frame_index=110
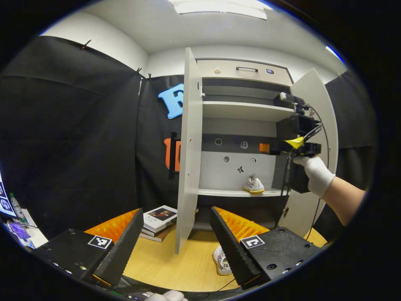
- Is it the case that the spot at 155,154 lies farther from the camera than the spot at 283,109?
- Yes
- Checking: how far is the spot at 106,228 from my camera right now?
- 0.069 m
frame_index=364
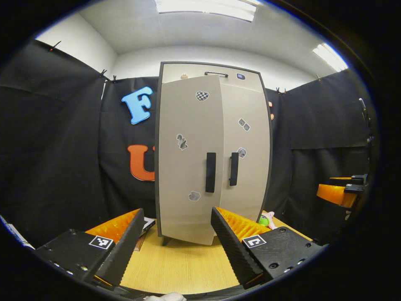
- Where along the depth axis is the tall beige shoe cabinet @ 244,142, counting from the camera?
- 0.487 m
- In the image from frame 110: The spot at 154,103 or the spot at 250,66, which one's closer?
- The spot at 250,66
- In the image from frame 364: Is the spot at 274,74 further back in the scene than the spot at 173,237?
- Yes
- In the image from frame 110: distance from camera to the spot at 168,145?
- 0.903 m
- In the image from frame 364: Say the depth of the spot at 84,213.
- 0.559 m
